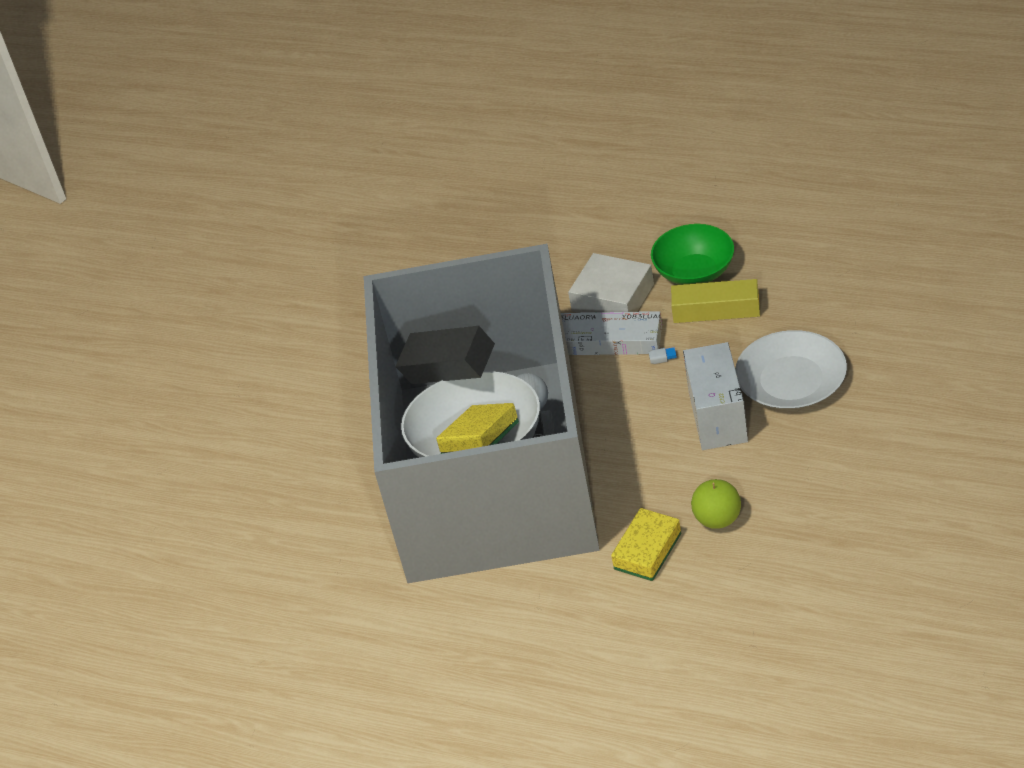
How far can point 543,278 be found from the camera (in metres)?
2.916

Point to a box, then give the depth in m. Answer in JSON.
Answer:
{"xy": [611, 285], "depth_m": 3.074}

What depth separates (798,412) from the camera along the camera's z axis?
288.8 centimetres

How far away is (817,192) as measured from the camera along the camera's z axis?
321.4 centimetres

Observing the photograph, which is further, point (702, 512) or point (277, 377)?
point (277, 377)

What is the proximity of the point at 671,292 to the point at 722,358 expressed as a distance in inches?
8.40

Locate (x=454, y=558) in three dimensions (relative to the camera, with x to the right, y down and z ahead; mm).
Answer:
(-76, 231, 2750)

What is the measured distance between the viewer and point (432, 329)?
296.3 cm

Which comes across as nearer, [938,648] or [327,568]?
[938,648]

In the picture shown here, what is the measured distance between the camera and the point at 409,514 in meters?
2.684

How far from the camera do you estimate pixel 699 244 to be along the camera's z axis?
3150 mm

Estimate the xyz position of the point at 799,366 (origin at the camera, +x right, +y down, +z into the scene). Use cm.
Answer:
(40.7, -2.5, 294.6)

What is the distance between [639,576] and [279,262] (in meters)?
0.903

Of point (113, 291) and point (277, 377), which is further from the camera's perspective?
point (113, 291)

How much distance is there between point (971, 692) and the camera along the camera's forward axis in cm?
251.3

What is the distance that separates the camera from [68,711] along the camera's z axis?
2711 mm

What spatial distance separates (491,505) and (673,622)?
0.277m

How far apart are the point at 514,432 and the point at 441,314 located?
244 mm
